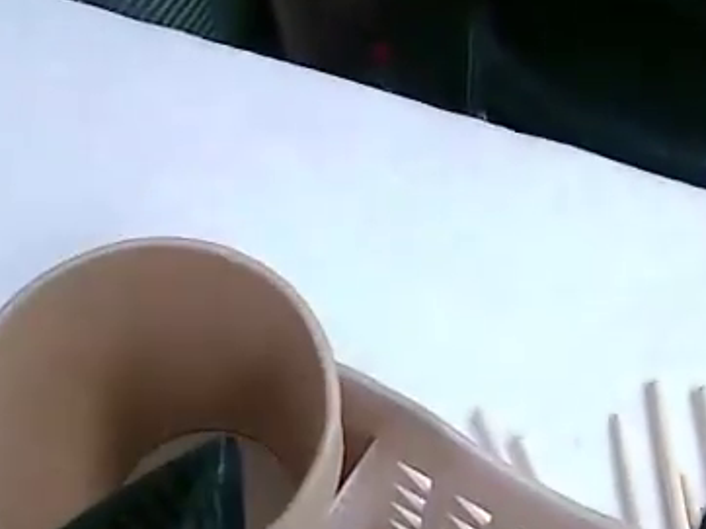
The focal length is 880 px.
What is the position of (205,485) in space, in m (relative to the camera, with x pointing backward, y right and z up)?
(-0.117, -0.020, -0.030)

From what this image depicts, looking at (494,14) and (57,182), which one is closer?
(57,182)

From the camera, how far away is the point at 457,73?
2.522 feet

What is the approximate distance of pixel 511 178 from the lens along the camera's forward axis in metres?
0.432

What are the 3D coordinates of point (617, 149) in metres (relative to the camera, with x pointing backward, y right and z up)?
(-0.707, 0.203, 0.088)

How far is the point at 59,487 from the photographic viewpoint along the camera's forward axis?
8.05 inches

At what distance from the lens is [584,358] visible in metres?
0.379

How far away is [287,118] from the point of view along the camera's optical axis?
1.492 feet

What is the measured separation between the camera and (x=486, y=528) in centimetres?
22.4

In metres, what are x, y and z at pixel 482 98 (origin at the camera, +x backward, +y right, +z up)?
(-0.750, 0.107, 0.137)

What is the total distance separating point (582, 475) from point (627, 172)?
156mm

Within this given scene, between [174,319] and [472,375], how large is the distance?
0.196 m

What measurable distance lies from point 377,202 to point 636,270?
0.396 feet

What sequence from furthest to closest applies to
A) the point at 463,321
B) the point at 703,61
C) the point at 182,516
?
1. the point at 703,61
2. the point at 463,321
3. the point at 182,516

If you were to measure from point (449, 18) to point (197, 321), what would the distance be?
0.601 m

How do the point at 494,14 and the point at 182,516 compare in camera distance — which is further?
the point at 494,14

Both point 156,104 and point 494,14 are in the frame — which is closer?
point 156,104

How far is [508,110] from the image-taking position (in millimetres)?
742

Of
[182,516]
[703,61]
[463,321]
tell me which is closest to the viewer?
[182,516]

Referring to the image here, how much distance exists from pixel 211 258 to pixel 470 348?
211mm

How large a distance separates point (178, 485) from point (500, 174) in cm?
34.1

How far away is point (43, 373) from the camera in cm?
19.5

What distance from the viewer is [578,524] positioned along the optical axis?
19.6cm
